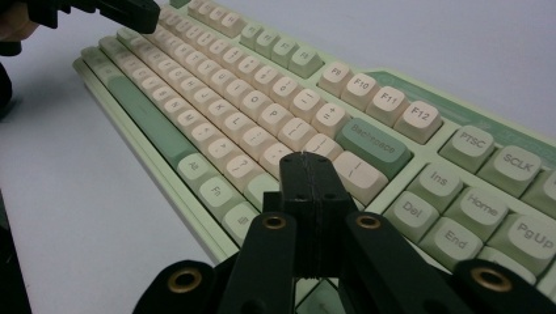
Input: What would you say the width of the green Backspace key at x=374, y=148 is? Measure in centimeters. A rough figure will do.
Output: 2
Input: Actual length of the green Backspace key at x=374, y=148, please. Measure in centimeters. A rough figure will do.
Output: 4
Input: How far does the camera sit from the green Backspace key at x=374, y=148? Measure in centimeters. A rough figure will do.
Output: 14
